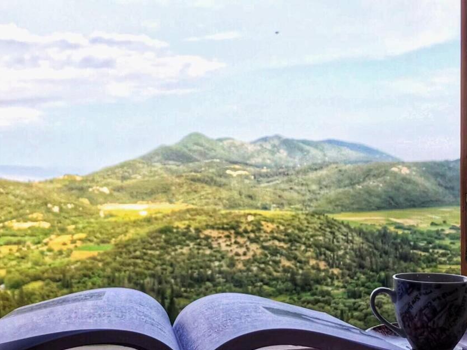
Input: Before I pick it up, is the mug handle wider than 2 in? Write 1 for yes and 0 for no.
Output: 0
